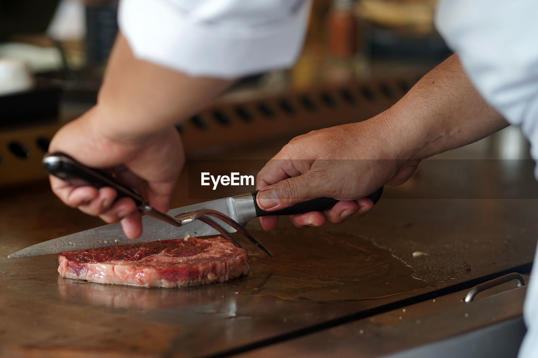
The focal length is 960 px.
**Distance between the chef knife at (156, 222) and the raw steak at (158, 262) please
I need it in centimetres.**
5.5

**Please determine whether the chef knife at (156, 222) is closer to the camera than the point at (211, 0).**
no

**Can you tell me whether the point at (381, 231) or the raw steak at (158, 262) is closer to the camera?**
raw steak at (158, 262)

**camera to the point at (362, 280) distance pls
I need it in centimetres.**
83.9

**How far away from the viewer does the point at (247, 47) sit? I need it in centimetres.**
64.6

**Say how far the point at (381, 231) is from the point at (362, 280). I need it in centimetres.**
14.8

